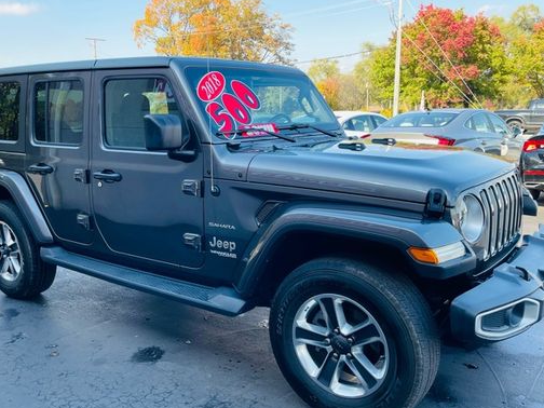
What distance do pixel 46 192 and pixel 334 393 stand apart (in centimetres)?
266

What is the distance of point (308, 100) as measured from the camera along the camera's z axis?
412 cm

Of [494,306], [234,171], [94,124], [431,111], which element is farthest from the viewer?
[431,111]

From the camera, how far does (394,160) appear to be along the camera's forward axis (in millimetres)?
2842

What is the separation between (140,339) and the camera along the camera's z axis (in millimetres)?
3866

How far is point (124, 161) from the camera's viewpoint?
354 cm

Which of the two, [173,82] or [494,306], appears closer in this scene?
[494,306]

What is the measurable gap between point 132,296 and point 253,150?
2258 millimetres

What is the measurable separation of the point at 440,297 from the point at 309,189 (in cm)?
89

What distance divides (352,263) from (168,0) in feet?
136

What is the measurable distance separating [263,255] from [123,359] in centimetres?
138

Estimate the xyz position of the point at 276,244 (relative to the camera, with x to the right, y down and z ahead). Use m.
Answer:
(0.03, 0.21, 2.85)

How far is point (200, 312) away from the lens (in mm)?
4390

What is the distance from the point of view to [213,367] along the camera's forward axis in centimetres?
344

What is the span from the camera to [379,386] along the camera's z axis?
2637 millimetres

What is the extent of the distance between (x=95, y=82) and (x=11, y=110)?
1111 mm

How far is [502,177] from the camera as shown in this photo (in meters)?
3.16

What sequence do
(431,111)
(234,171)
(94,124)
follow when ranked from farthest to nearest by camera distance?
(431,111), (94,124), (234,171)

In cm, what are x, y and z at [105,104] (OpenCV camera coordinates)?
(-113, -68, 370)

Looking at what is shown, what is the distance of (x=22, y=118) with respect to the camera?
4252mm

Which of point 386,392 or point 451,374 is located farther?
point 451,374

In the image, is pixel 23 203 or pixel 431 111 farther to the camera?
pixel 431 111

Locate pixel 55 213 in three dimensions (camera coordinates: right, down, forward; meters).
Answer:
(-1.65, 0.07, 4.12)
